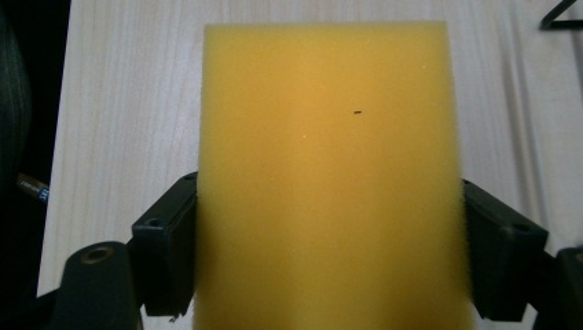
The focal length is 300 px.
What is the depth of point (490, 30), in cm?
14.9
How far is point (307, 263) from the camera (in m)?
0.075
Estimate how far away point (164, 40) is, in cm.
15.4
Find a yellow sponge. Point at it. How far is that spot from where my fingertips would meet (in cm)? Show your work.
Where the fingertips would meet: at (314, 182), depth ≈ 11.2 cm
Yellow sponge: at (330, 245), depth ≈ 7.5 cm
Forward = object depth − fingertip depth = 7.5 − 11.2 = -3.7 cm
Right of the fingertips ≈ 0.1 cm
Down from the fingertips ≈ 1.4 cm
Distance = √(forward² + right² + down²) = √((-3.7)² + 0.1² + 1.4²) = 4.0 cm
